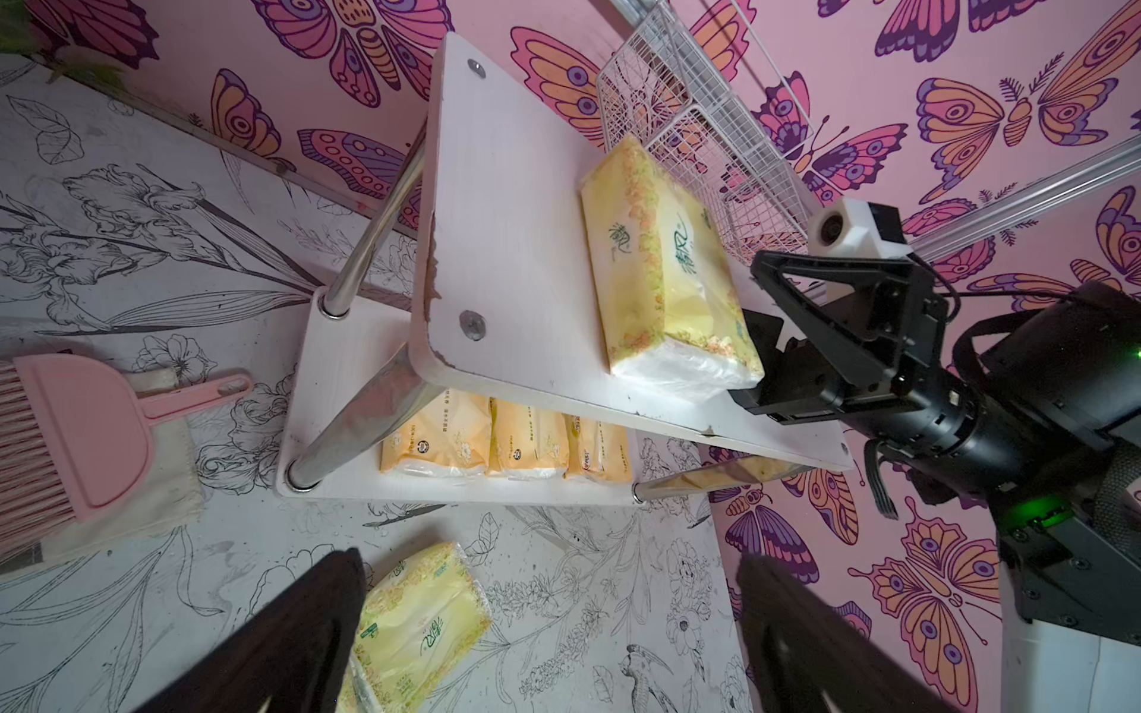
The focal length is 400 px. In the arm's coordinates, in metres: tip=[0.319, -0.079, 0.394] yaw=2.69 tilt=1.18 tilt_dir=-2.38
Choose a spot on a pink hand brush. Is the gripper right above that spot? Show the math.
Pink hand brush: at (77, 441)
Where the gripper would land: (264, 613)
Gap right in the image ~ -0.157 m
Gap up in the image ~ 0.099 m
Image right, in the arm's axes = (cos(yaw), sin(yaw)) = (cos(2.69), sin(2.69)) = (-0.900, 0.436)
Image up, in the arm's axes = (-sin(yaw), cos(yaw)) = (-0.436, -0.900)
Move = gap right * image right + gap up * image up = -0.157 * (-0.900, 0.436) + 0.099 * (-0.436, -0.900) = (0.098, -0.158) m
New position = tip + move = (0.319, -0.079) + (0.098, -0.158) = (0.417, -0.237) m
Distance to move = sqrt(0.098**2 + (-0.158)**2) = 0.186 m
Lined up (within 0.02 m)? 0.186 >= 0.02, so no
